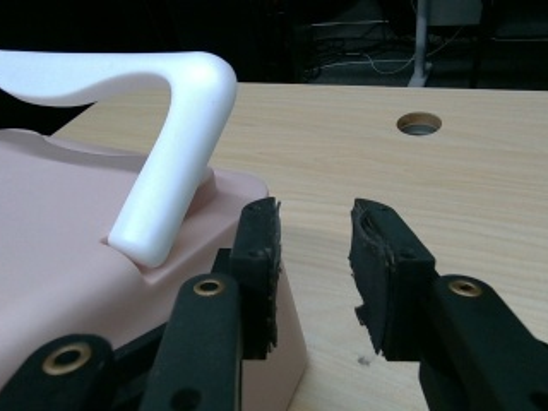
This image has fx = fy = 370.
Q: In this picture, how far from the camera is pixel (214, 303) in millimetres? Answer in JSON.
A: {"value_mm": 66}
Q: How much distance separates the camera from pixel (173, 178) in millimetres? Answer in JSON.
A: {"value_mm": 142}
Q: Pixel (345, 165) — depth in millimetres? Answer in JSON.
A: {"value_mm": 401}
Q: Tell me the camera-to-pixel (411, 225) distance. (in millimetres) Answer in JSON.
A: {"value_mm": 323}
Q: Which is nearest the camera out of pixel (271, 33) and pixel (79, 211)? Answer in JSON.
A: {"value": "pixel (79, 211)"}
